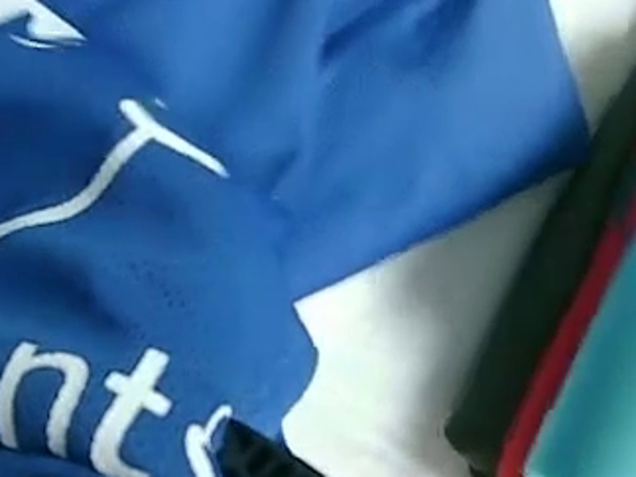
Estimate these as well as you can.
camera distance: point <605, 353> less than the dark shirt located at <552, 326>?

yes

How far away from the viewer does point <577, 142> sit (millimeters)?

210mm

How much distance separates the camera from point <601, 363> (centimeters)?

17.0cm

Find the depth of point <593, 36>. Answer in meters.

0.225m

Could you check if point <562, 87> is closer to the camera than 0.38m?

yes

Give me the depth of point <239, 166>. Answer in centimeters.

18.1cm

